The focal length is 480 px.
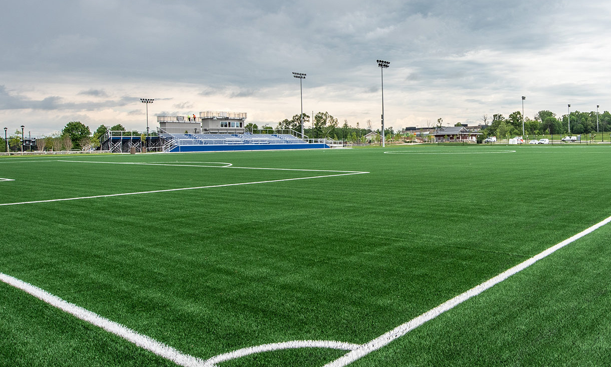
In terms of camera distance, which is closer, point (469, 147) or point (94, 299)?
point (94, 299)

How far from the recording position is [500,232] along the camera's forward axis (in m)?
5.69

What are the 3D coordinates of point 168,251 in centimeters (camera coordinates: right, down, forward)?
(-142, 70, 521)

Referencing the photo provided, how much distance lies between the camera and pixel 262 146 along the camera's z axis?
230 ft

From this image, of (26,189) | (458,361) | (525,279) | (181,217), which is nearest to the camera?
(458,361)

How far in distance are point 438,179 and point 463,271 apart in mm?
9003

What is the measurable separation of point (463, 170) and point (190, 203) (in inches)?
413

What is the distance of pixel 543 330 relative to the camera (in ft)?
9.33

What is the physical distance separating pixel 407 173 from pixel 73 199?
9.43 meters

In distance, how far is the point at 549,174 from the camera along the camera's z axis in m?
13.7

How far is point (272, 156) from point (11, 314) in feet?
101

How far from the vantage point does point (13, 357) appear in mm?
2826

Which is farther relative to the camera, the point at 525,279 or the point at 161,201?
the point at 161,201

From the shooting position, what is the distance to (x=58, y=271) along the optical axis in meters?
4.56

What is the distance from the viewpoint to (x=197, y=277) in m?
4.19

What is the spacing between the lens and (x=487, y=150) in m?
42.2

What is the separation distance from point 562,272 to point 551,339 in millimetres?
1519

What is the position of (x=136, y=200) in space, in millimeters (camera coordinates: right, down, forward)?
(-3208, 314, 9541)

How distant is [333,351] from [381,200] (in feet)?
20.8

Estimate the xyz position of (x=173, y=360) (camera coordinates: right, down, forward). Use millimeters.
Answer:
(-701, 946, 2695)

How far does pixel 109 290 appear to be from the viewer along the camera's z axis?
3935 mm

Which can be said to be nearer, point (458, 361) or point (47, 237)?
point (458, 361)

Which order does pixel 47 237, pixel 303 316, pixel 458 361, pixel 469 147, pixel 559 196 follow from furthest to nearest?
pixel 469 147 > pixel 559 196 > pixel 47 237 > pixel 303 316 > pixel 458 361
